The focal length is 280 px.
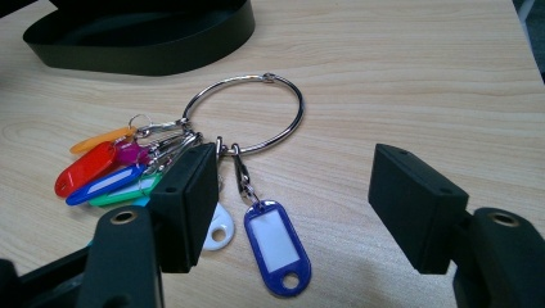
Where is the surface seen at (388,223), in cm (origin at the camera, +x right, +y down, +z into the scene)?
(3.7, 2.2, 8.9)

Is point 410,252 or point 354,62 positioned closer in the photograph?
point 410,252

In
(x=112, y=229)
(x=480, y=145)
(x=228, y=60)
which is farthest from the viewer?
(x=228, y=60)

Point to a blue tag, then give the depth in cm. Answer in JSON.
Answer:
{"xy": [276, 247], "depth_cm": 12.6}

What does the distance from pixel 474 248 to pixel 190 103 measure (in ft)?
0.64

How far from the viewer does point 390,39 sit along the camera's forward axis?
0.24m

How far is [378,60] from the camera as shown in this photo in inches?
8.59

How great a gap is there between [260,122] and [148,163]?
0.08 metres

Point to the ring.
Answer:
(292, 96)

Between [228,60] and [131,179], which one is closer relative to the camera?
[131,179]

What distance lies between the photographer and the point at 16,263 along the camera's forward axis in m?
0.15

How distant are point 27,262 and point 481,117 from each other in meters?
0.26

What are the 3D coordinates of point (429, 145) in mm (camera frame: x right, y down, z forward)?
(88, -5, 155)

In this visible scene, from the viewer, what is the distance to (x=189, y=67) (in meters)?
0.26

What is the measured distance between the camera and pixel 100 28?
38.2 centimetres

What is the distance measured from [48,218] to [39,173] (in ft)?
0.16

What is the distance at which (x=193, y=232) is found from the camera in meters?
0.07

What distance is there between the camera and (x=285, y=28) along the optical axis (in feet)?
0.93

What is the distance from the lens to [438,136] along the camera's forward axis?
15.8 centimetres
